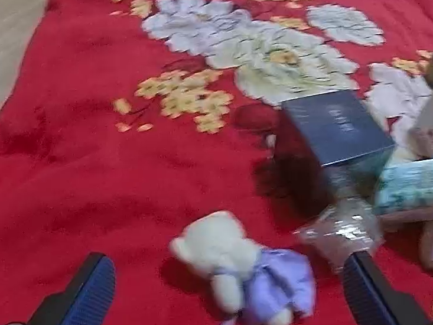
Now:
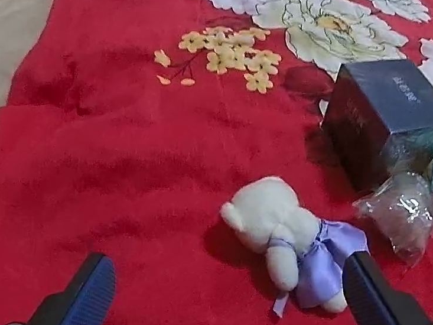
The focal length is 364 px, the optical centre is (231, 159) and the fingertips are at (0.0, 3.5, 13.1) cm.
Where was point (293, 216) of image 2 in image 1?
[236, 247]
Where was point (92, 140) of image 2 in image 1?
[61, 187]
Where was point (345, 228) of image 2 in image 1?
[287, 255]
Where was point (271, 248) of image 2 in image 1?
[215, 277]
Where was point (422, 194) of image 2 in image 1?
[363, 218]
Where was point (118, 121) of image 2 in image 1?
[83, 168]
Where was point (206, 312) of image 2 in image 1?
out of view
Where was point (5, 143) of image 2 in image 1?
out of view
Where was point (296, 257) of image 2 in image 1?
[239, 283]
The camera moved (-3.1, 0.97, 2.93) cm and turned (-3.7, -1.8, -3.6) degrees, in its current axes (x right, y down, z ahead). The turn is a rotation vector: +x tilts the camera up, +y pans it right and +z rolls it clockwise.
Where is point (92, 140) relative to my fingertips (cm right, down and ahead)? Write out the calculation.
Match in image 1: (61, 187)
Lens distortion: too large to triangulate
Depth ~ 25.2 cm
Right of the camera ~ -10.2 cm
Down from the camera ~ -1.4 cm
From the fingertips = (right, down, depth) - fingertips = (-10.2, -1.4, 25.2) - (0.0, 3.5, 13.1) = (-10.2, -4.9, 12.1) cm
Would closing now pinch that exact spot? no
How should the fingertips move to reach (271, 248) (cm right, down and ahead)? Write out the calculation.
Match in image 1: (215, 277)
Lens distortion: small
Without the rotation = (215, 277) rotated by (3.7, 1.8, 3.6) degrees = (220, 251)
Disparity in x = 220 - 271 = -51 px
Pixels from centre = 220 - 231 = -11 px
Depth = (focal length * move right - pixels from centre * move ahead) / disparity = (364 * (-3.1) - (-11) * 2.93) / (-51) = (-1128.4 - (-32.23)) / (-51) = -1096.17 / (-51) = 21.5 cm
Right of the camera = (x - centre x) * depth / focal length = (271 - 231) * 21.5 / 364 = 2.4 cm
Down from the camera = (y - centre y) * depth / focal length = (248 - 159) * 21.5 / 364 = 5.3 cm
From the fingertips = (right, down, depth) - fingertips = (2.4, 5.3, 21.5) - (0.0, 3.5, 13.1) = (2.4, 1.8, 8.4) cm
Would closing now pinch that exact spot? no
